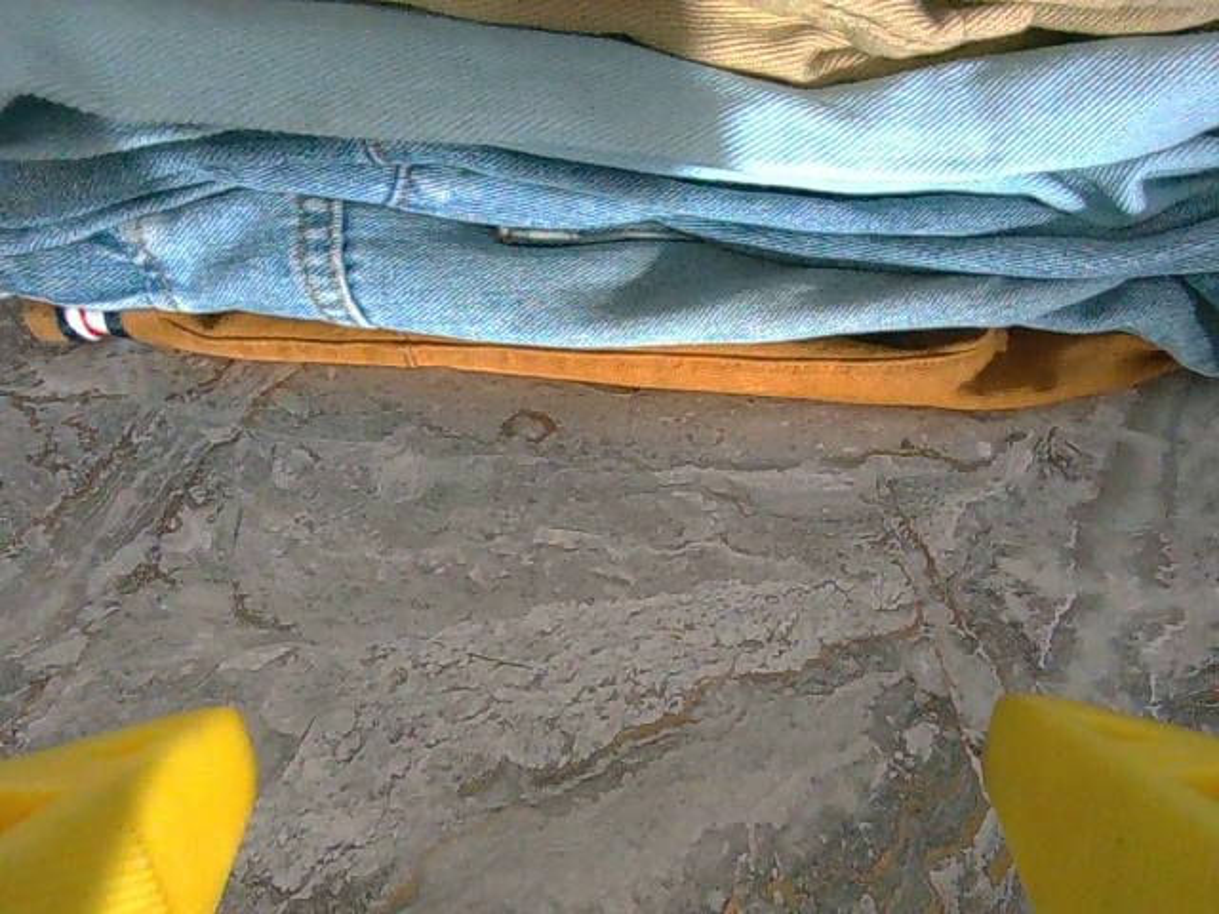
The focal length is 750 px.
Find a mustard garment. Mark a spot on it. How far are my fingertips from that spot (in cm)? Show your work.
Where the fingertips would meet: at (620, 739), depth ≈ 9.3 cm
Mustard garment: at (764, 360), depth ≈ 19.6 cm
Ahead = object depth − fingertip depth = 19.6 − 9.3 = 10.3 cm
Right of the fingertips ≈ 3.9 cm
Down from the fingertips ≈ -6.1 cm
Straight-line distance = √(ahead² + right² + down²) = √(10.3² + 3.9² + (-6.1)²) = 12.6 cm
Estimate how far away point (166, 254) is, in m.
0.184
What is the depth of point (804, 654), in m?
0.164
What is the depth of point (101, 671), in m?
0.158
